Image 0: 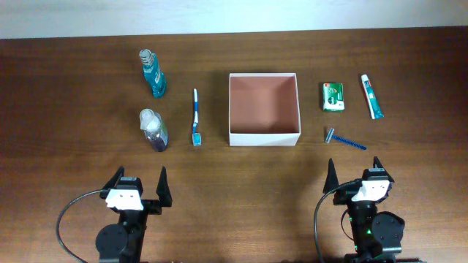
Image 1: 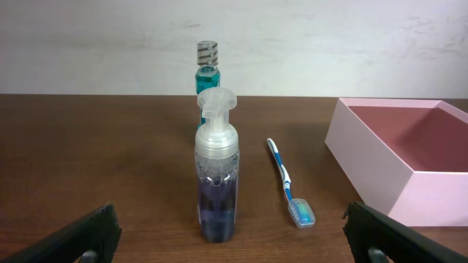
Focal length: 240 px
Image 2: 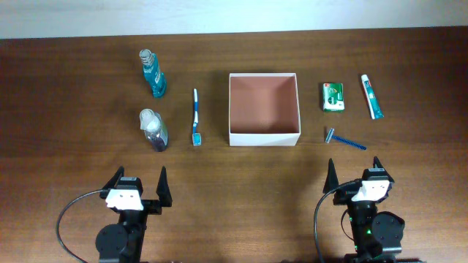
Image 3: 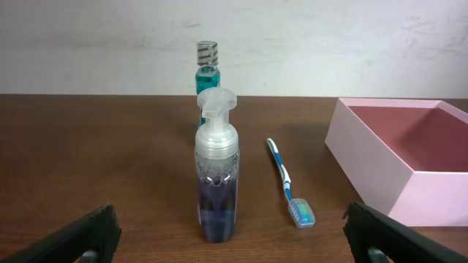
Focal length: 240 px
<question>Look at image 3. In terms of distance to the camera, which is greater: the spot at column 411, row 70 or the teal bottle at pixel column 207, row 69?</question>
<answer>the spot at column 411, row 70</answer>
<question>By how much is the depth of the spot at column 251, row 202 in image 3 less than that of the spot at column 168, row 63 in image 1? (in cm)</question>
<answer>25.8 cm</answer>
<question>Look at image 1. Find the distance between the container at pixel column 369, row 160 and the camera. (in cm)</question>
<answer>around 32.0 cm</answer>
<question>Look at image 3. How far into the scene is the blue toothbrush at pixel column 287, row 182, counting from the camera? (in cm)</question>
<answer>around 34.2 cm</answer>
